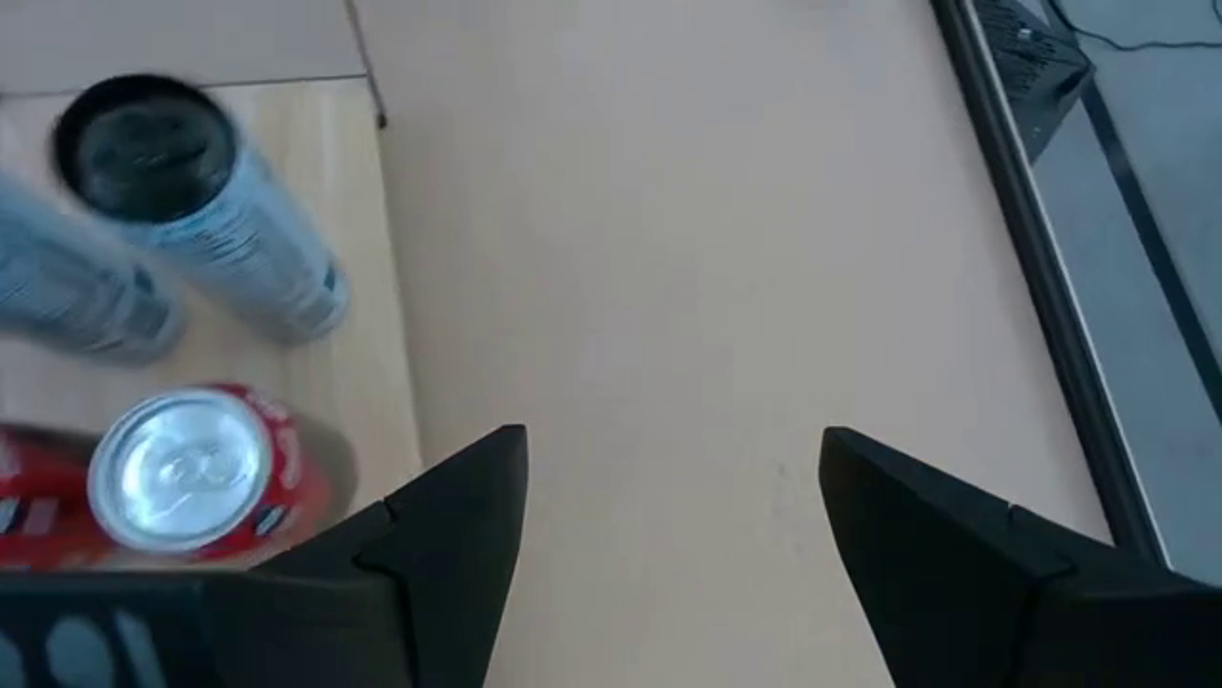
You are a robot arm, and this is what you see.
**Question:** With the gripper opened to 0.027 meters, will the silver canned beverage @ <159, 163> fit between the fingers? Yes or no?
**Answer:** No

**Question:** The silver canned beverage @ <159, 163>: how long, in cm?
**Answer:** 14.8 centimeters

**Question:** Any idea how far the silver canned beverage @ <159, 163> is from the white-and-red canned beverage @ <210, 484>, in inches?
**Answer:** 4.1 inches

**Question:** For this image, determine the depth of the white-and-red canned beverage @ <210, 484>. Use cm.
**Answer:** 20.1 centimeters

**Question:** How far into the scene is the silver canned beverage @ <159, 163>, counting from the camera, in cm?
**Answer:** 19.5 centimeters

